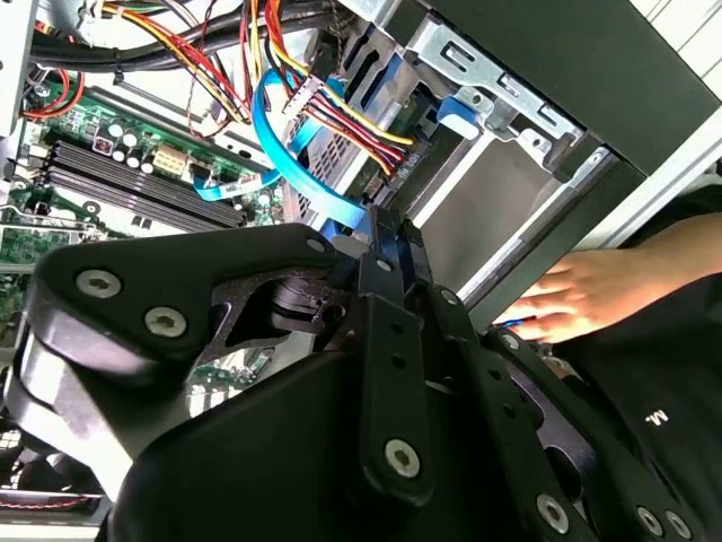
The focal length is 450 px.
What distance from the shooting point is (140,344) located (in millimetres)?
65

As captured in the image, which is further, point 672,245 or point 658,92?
point 672,245

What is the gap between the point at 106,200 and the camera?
31.0cm

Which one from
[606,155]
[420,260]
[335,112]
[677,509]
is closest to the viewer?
[677,509]

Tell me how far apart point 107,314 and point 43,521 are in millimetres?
337

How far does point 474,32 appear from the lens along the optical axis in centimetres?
13.7

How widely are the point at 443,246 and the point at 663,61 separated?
151 millimetres

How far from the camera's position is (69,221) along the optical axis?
1.049 ft

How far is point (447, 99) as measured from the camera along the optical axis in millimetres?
168

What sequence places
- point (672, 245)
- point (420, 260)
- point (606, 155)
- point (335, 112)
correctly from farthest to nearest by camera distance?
1. point (672, 245)
2. point (606, 155)
3. point (335, 112)
4. point (420, 260)

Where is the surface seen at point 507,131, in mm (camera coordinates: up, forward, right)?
(57, 184, 61)

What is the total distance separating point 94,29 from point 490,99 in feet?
0.625

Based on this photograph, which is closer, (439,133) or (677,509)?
(677,509)

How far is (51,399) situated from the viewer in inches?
2.85

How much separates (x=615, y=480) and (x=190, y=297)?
3.41 inches

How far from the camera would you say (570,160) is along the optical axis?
0.180 meters

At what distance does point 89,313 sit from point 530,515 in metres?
0.071

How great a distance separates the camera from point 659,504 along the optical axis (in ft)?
0.276

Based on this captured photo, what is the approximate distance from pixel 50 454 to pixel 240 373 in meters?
0.182

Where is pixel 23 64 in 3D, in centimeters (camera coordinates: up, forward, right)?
(6.0, 13.1, -10.0)

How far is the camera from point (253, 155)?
0.324 metres

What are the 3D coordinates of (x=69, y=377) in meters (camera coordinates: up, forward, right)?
(-0.017, 0.067, -0.044)

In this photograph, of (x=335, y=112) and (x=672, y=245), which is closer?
(x=335, y=112)
